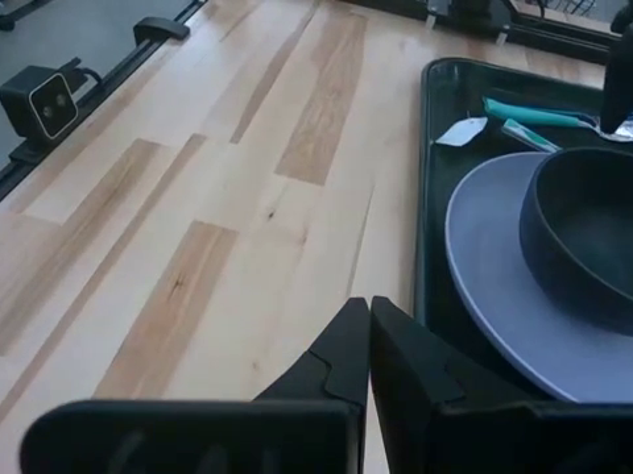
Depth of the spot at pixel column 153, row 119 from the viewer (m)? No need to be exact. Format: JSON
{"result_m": 0.41}
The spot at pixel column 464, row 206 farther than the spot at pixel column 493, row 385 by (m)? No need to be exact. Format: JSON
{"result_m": 0.29}
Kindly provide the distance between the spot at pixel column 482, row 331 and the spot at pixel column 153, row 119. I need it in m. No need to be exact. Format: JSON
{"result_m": 0.34}
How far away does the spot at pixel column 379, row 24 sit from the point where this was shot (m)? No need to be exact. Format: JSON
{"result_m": 0.61}
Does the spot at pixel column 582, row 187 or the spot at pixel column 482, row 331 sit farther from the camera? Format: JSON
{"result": "spot at pixel column 582, row 187"}
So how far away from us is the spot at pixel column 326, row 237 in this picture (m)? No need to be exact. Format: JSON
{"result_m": 0.35}
